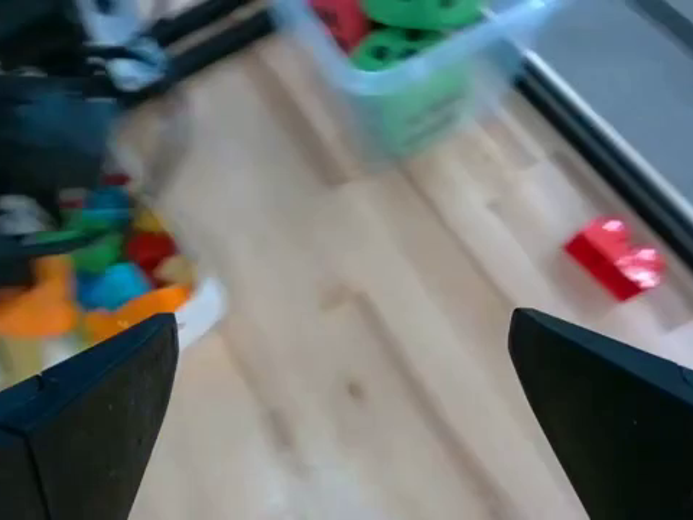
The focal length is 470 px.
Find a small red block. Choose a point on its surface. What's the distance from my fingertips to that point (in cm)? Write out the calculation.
Where the fingertips would meet: at (356, 336), depth ~ 10.9 cm
Small red block: at (617, 259), depth ~ 35.3 cm
Forward = object depth - fingertip depth = 35.3 - 10.9 = 24.4 cm
Right of the fingertips ~ 22.1 cm
Down from the fingertips ~ -1.6 cm
Total distance = sqrt(forward**2 + right**2 + down**2) = sqrt(24.4**2 + 22.1**2 + (-1.6)**2) = 33.0 cm
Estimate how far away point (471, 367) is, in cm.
36.9
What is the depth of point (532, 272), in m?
0.389
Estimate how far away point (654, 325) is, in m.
0.362
